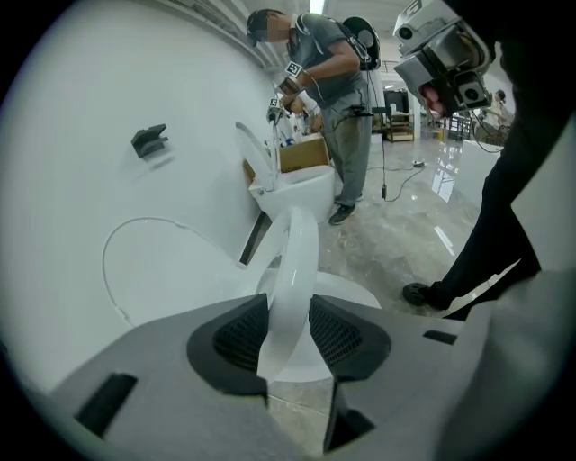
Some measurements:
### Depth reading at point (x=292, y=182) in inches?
around 44.1 inches

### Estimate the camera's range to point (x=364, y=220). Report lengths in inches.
around 42.5 inches

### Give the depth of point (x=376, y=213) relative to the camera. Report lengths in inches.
around 42.5 inches

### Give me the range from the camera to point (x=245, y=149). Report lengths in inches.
around 30.8 inches

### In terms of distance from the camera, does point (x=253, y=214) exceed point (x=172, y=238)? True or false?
true

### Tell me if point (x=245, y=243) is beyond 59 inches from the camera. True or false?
false

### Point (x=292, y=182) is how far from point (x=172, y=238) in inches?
around 38.6 inches

